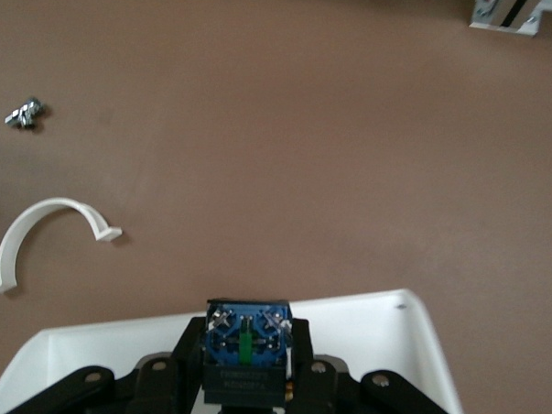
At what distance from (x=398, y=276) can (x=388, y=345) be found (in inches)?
8.63

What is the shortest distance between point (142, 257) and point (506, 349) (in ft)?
1.50

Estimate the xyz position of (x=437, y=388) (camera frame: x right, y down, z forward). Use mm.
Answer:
(89, 101, 194)

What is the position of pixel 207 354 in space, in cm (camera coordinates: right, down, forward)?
(-2.7, 5.8, 13.9)

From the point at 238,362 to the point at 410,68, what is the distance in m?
0.47

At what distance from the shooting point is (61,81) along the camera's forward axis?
581mm

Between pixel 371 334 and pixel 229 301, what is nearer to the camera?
pixel 229 301

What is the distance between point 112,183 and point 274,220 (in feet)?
0.82

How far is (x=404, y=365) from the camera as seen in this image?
21.4 cm

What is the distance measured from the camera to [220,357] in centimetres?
13.9

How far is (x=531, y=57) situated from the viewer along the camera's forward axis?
461mm

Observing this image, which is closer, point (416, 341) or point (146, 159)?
point (416, 341)

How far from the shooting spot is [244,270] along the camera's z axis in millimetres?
456

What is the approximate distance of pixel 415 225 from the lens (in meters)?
0.43

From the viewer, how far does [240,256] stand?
46.2 centimetres

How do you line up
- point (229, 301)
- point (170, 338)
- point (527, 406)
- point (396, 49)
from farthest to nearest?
point (396, 49) > point (527, 406) > point (170, 338) > point (229, 301)

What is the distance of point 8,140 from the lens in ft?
1.87

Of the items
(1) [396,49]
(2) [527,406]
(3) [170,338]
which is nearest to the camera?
(3) [170,338]

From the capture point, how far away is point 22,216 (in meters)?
0.51

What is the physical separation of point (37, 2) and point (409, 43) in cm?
64.7

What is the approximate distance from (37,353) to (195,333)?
182 millimetres

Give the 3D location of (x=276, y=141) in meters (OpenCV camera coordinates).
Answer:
(0.001, -0.090, 0.492)

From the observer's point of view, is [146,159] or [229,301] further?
[146,159]
